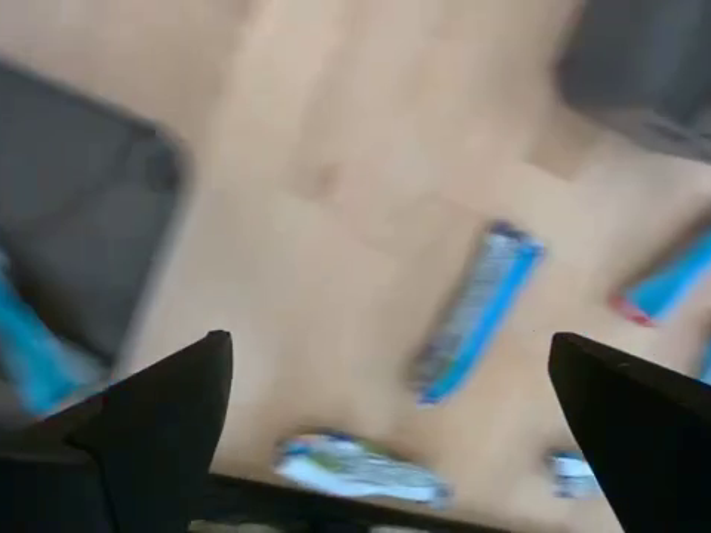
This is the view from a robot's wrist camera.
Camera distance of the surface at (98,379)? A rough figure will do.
About 30 cm.
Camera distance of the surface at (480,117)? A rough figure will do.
About 31 cm.
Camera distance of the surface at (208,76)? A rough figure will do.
About 26 cm.
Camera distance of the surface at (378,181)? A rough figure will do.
About 31 cm.
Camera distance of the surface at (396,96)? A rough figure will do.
About 29 cm.
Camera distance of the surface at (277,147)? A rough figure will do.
About 28 cm.
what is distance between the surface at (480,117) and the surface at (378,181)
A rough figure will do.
About 8 cm.
